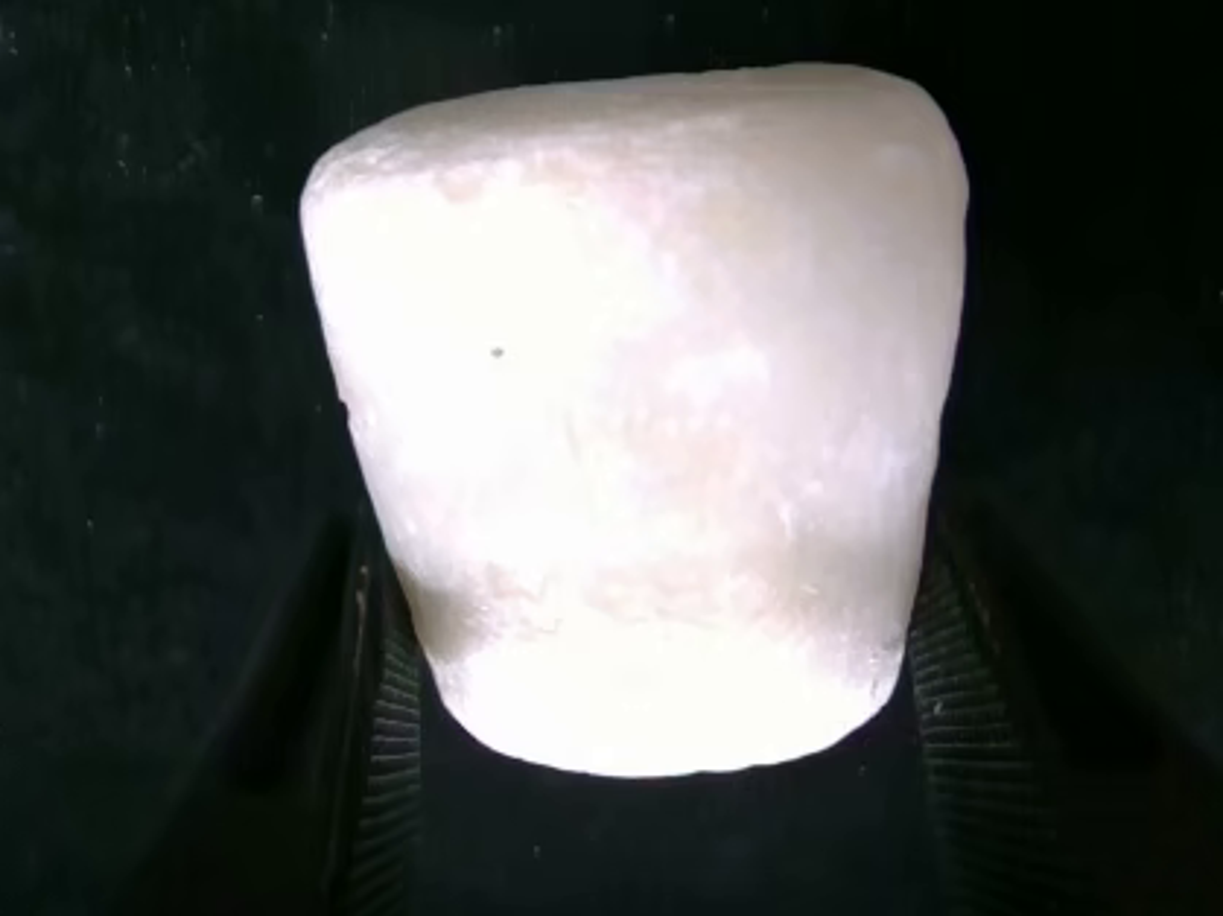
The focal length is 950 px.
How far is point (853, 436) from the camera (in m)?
0.09
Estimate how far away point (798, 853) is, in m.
0.18
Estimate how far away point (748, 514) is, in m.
0.10
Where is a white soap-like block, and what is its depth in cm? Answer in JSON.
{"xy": [637, 264], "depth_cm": 8.3}
